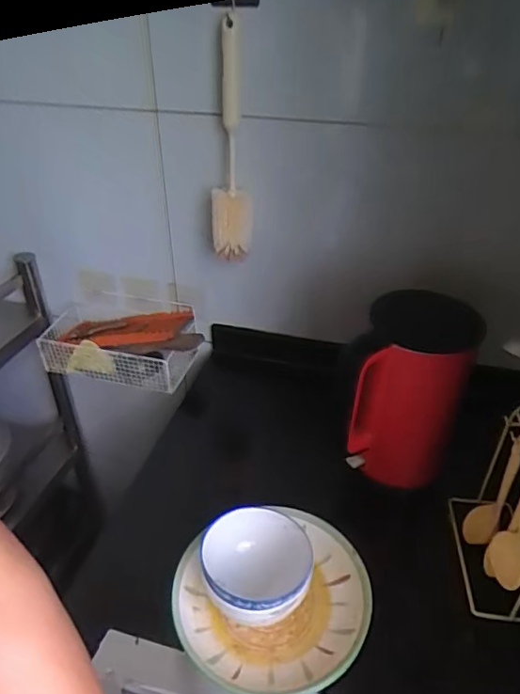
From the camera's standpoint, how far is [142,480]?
1.064 m

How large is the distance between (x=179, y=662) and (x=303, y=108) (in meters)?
0.658

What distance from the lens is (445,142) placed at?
2.504ft

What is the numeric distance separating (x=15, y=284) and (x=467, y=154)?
0.840 metres

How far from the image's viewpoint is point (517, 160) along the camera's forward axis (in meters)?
0.779

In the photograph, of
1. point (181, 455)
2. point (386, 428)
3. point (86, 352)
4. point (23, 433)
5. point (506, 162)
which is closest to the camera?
point (386, 428)

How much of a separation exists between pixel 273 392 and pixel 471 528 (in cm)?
42.8

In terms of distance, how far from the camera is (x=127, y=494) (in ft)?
3.505

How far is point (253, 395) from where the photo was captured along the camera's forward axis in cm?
98.4

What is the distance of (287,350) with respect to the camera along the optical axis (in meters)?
0.947

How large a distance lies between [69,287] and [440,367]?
29.44 inches

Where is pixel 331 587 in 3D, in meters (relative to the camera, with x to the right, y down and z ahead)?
(0.080, 0.268, 0.584)

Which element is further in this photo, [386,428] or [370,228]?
[370,228]

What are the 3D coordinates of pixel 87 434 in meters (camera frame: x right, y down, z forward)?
(-0.422, 0.216, 1.286)

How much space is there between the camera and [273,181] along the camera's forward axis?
0.996 metres

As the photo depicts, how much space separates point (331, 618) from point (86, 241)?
0.770 meters

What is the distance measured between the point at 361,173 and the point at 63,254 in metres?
0.579

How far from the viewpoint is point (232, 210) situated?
0.775m

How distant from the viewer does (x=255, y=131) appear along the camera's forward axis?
2.655 feet

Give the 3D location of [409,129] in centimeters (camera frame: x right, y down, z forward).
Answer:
(20.7, -30.2, 72.7)

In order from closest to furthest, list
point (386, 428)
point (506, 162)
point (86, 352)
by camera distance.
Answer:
point (386, 428), point (506, 162), point (86, 352)

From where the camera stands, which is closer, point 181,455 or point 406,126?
point 406,126

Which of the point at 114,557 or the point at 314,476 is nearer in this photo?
the point at 314,476
